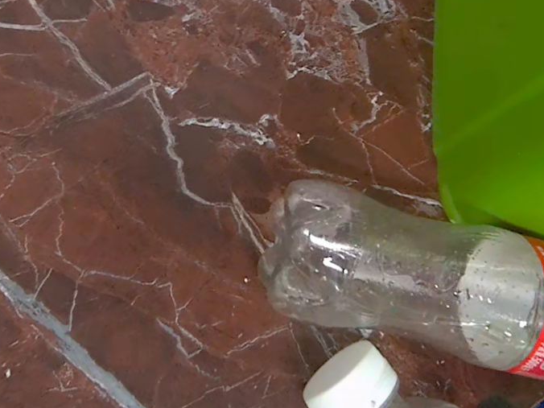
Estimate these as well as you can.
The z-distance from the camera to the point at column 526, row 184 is 28 cm.
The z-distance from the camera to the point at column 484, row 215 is 31 cm.
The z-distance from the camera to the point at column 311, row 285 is 24 cm.
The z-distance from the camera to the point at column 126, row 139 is 28 cm.
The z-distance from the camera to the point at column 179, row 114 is 30 cm.
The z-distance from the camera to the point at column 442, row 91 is 34 cm.
